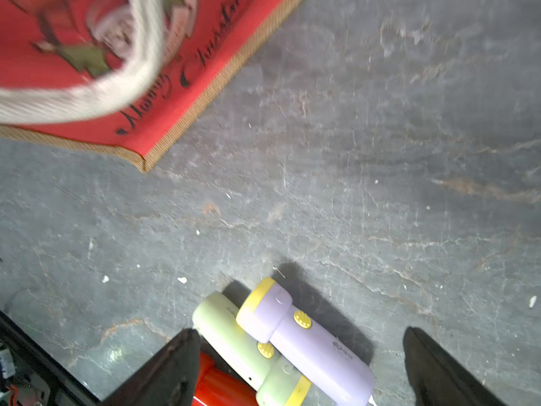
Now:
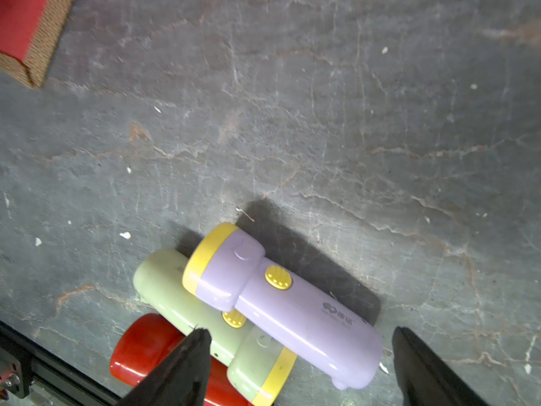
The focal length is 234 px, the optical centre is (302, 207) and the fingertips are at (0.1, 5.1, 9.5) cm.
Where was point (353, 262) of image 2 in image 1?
[354, 314]
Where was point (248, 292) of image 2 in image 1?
[281, 329]
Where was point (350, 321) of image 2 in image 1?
[351, 357]
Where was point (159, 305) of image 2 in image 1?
[210, 336]
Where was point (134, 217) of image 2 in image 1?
[193, 266]
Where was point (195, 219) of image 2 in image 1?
[240, 272]
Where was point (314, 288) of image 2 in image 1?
[326, 331]
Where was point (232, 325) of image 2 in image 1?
[265, 355]
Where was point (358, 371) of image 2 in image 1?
[356, 396]
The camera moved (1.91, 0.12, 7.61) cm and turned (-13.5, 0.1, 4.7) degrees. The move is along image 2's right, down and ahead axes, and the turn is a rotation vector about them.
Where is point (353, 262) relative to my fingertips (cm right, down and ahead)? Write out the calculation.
Match in image 1: (354, 314)
Lens distortion: small, but non-square pixels can throw off triangulation
Estimated depth ≈ 15.2 cm
Right of the camera ≈ 3.3 cm
Down from the camera ≈ 3.3 cm
From the fingertips = (right, down, depth) - fingertips = (3.3, 3.3, 15.2) - (0.1, 5.1, 9.5) = (3.2, -1.8, 5.7) cm
Would the fingertips close on that exact spot? no
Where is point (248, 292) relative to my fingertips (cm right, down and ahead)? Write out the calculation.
Match in image 1: (281, 329)
Lens distortion: small
With the camera's turn undone = (281, 329) rotated by (13.5, -0.1, -4.7) degrees = (289, 267)
Parallax in x = 289 - 248 = 41 px
Pixels from centre = 289 - 302 = -13 px
Depth = (focal length × move right - pixels from centre × move ahead) / parallax = (234 × 1.91 - (-13) × 7.61) / 41 = (446.94 - (-98.93)) / 41 = 545.87 / 41 = 13.3 cm
Right of the camera ≈ -3.1 cm
Down from the camera ≈ 4.5 cm
From the fingertips = (right, down, depth) - fingertips = (-3.1, 4.5, 13.3) - (0.1, 5.1, 9.5) = (-3.2, -0.6, 3.8) cm
Would the fingertips close on that exact spot? no
